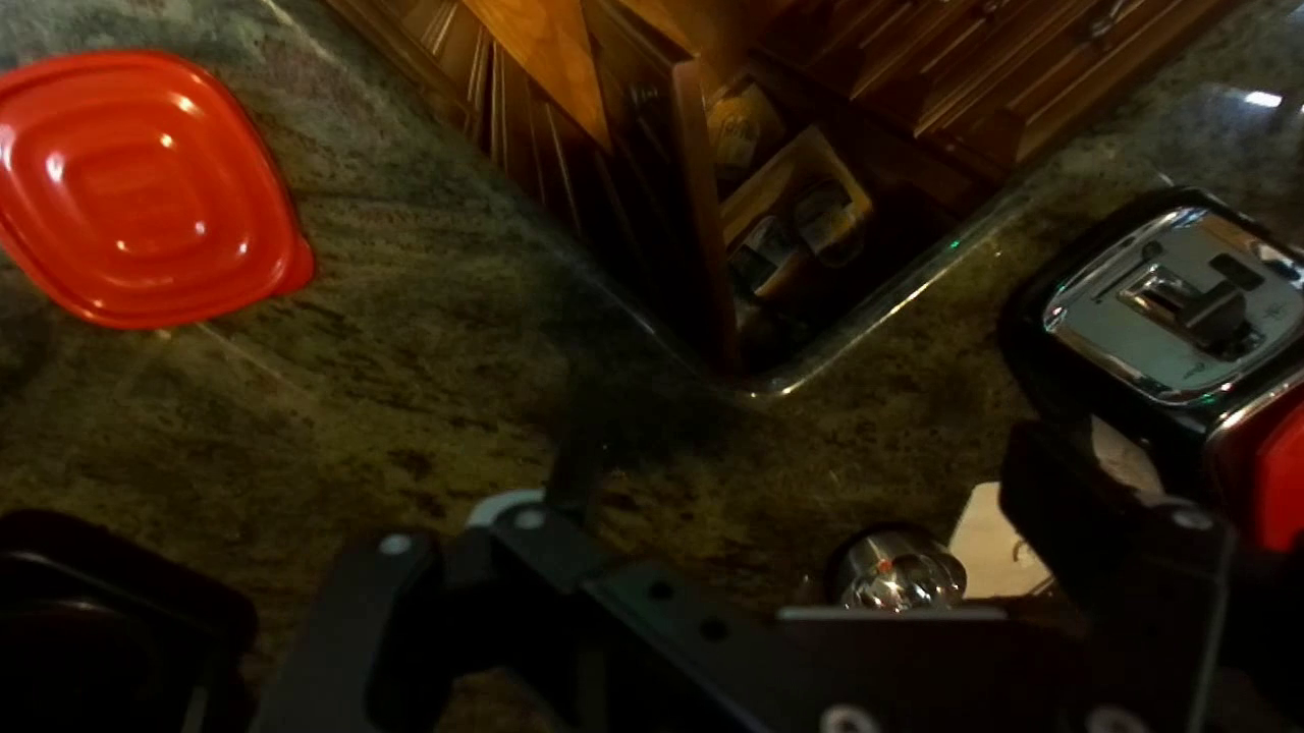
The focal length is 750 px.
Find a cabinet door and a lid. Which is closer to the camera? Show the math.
Cabinet door: pixel (703, 203), depth ~ 55.7 cm
Lid: pixel (144, 188), depth ~ 43.8 cm
Comparison: 43.8 < 55.7
Answer: lid
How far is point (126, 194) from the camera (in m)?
0.439
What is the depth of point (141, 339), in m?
0.488
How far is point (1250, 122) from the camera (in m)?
0.542
